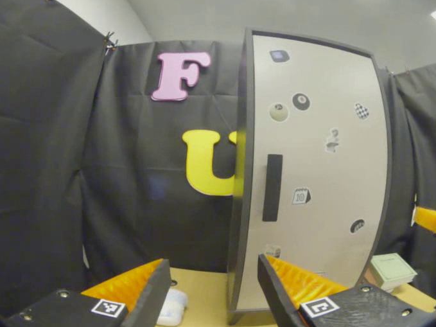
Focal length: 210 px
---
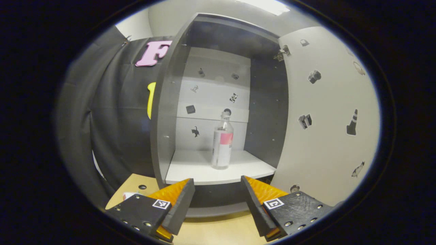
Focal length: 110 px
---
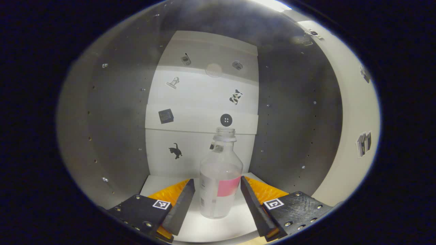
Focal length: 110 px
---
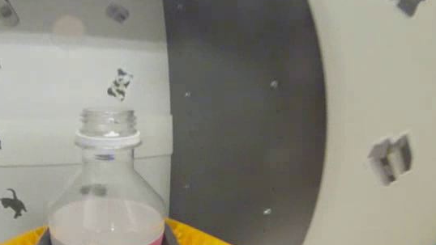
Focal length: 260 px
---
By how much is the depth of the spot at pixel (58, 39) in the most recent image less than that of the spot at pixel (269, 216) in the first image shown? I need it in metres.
0.102 metres
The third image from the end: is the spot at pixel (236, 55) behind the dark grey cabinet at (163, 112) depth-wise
yes
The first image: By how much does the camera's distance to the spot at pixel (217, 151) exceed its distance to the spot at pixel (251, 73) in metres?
about 0.478 metres
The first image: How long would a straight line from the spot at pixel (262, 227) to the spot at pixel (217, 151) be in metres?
about 0.545 metres
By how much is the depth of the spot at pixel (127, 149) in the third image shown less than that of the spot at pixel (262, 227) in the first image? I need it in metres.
0.267 metres
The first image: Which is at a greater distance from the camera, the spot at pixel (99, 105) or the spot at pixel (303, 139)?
the spot at pixel (99, 105)
